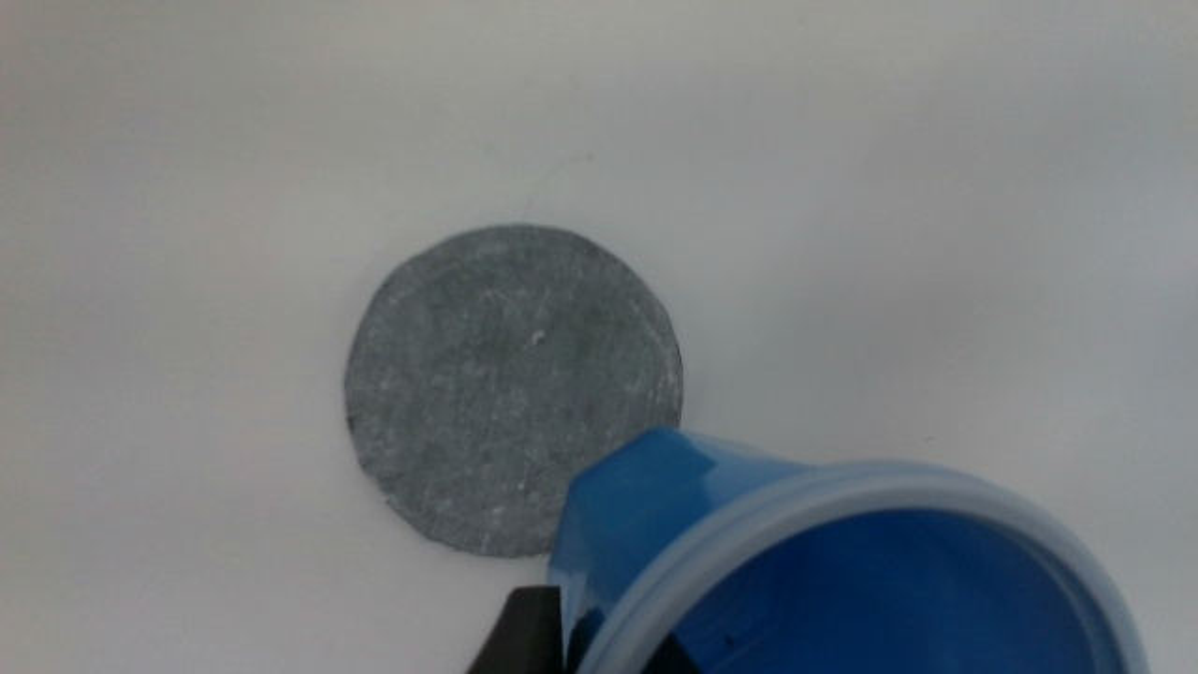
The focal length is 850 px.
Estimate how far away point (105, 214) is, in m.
0.211
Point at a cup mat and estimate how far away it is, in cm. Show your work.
Pixel: (510, 412)
Edge pixels: (384, 495), (622, 264)
Size in the image = sqrt((622 - 384)^2 + (495 - 264)^2) = 332 px
Actual size ≈ 8.6 cm
Depth = focal length * actual size / size in the image = 850 * 8.6 / 332 = 22.0 cm
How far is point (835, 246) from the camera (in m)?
0.236
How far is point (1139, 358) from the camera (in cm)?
24.0
